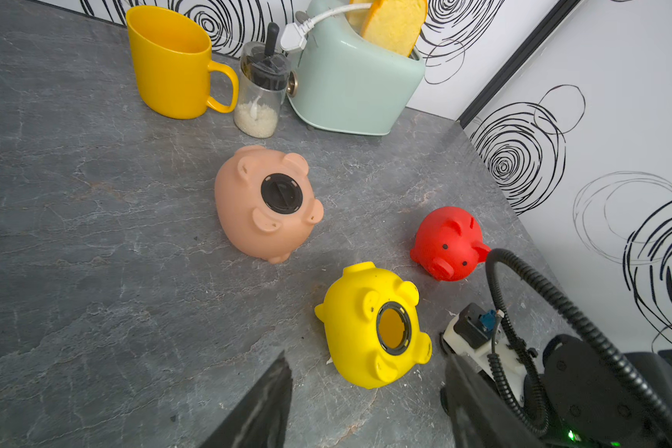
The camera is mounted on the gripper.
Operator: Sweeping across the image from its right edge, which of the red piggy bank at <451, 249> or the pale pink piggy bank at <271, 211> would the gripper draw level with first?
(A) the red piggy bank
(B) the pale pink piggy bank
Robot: A
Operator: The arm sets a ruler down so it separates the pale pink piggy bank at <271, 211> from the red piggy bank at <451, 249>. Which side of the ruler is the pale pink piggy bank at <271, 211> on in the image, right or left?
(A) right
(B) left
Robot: B
